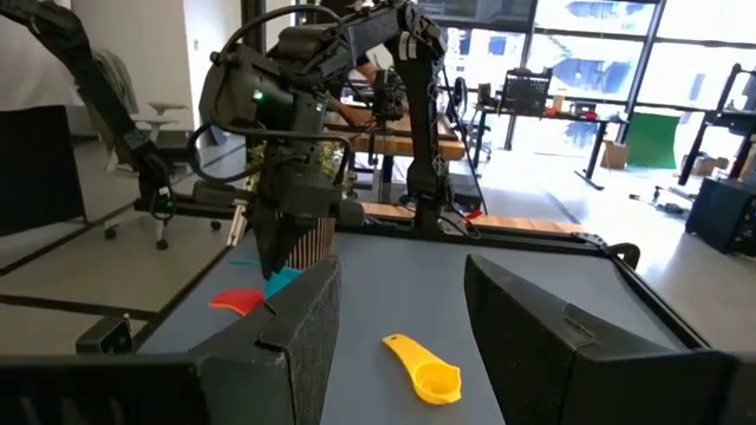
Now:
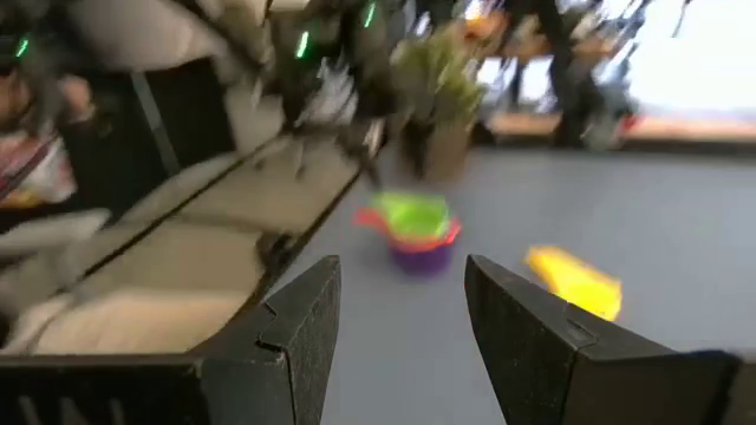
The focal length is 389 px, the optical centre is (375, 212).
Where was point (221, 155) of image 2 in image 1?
[60, 223]
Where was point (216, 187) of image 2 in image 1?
[49, 257]
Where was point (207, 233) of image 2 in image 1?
[24, 315]
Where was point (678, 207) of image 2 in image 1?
hidden
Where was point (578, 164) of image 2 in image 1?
[431, 251]
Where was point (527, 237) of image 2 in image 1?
[385, 323]
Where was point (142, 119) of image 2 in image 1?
out of view
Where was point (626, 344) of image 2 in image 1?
on the gripper
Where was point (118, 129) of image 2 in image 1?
out of view
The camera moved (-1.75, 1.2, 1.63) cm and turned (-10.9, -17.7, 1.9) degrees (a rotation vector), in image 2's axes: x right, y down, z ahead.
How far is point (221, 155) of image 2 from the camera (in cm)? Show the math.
Same point in image 1: (60, 223)
Lens distortion: small
Corrected for the turn = (60, 223) rotated by (10.9, 17.7, -1.9) degrees = (221, 159)
Disparity in y = 159 - 155 = 4 px, too small to triangulate
Depth by eye ~ 286.5 cm
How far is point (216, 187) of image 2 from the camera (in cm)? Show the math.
Same point in image 1: (49, 257)
Lens distortion: small
Corrected for the turn = (49, 257) rotated by (10.9, 17.7, -1.9) degrees = (217, 188)
Disparity in x = 217 - 216 = 1 px, too small to triangulate
Depth by eye ~ 246.8 cm
